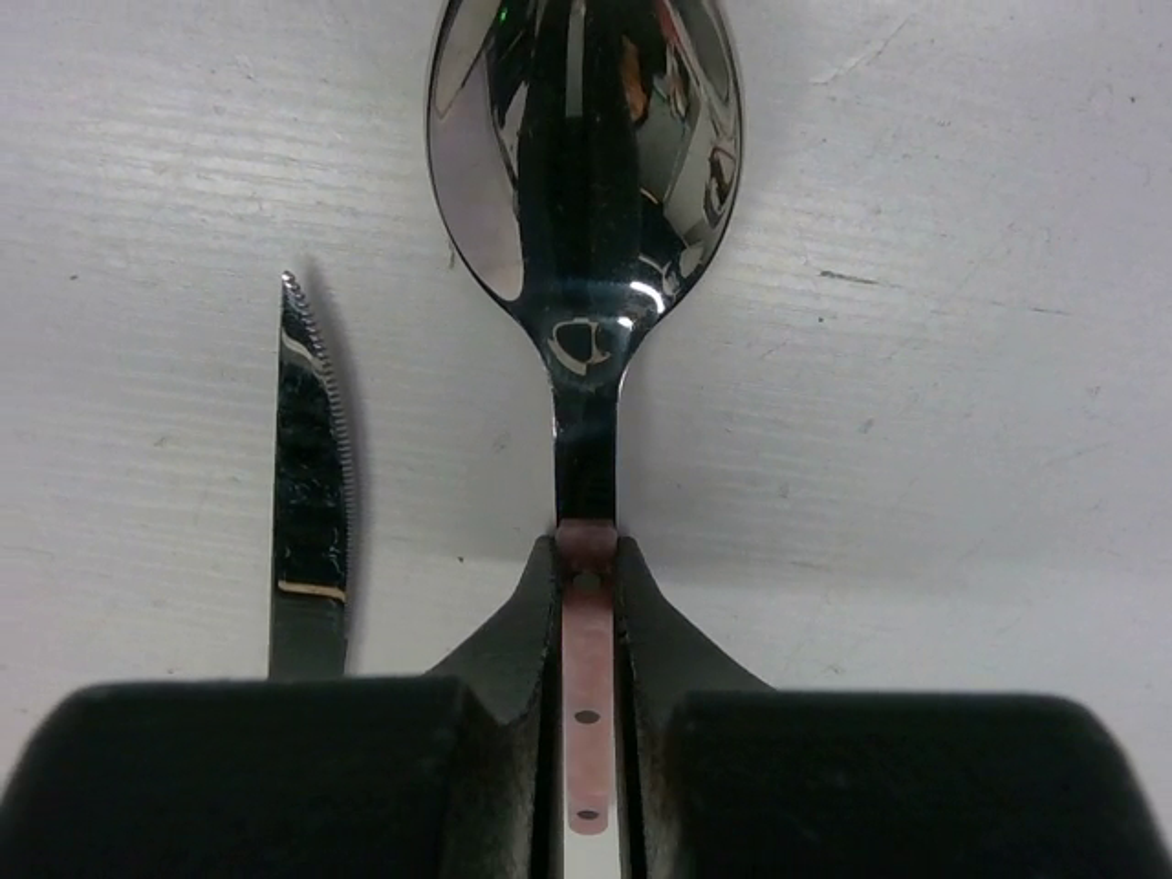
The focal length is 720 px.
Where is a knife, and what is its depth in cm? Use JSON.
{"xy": [315, 489], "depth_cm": 13.9}
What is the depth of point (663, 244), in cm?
10.5
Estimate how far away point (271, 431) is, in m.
0.134
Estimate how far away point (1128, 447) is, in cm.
13.3
